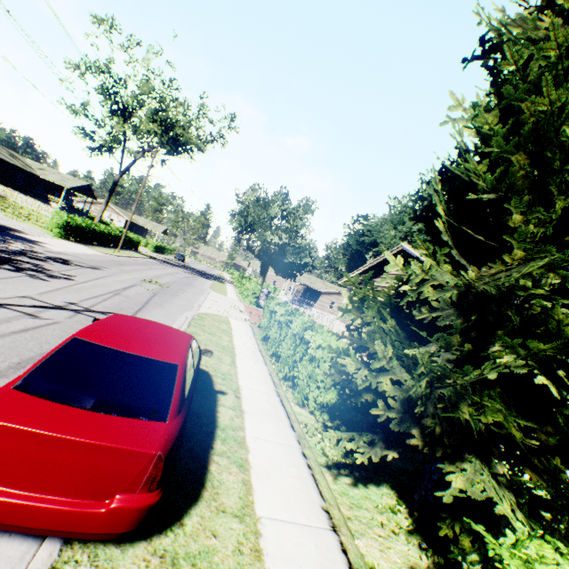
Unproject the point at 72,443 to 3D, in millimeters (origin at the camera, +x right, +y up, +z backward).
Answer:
(-1790, -1340, -2402)

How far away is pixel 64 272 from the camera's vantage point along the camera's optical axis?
12977 mm

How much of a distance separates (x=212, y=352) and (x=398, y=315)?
371 cm

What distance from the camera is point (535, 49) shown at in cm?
404

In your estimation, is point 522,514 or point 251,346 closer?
point 522,514

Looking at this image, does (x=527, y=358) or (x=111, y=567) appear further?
(x=527, y=358)

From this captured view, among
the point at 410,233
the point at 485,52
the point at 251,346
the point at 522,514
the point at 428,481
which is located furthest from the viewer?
the point at 410,233

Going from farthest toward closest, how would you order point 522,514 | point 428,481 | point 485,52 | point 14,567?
point 485,52
point 428,481
point 522,514
point 14,567

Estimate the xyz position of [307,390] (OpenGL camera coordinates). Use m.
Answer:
(0.61, -2.84, -7.62)

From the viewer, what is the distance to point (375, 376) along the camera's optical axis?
3812mm

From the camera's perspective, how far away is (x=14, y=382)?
276 centimetres

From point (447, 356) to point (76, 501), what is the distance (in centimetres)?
493

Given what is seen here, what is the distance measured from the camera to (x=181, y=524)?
3.14 m

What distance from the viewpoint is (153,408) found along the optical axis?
304 centimetres

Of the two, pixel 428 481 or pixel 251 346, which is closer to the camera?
pixel 428 481

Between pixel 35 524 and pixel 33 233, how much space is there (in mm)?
25643

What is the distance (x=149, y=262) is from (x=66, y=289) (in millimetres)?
23743

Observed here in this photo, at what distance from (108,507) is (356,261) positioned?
244 ft

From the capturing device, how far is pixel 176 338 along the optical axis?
14.4 ft

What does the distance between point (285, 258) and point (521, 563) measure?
32.0m

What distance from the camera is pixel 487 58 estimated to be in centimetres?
552

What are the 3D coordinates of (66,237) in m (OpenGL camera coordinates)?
(-18.40, 3.93, -23.98)

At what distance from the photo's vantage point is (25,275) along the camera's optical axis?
10391 millimetres
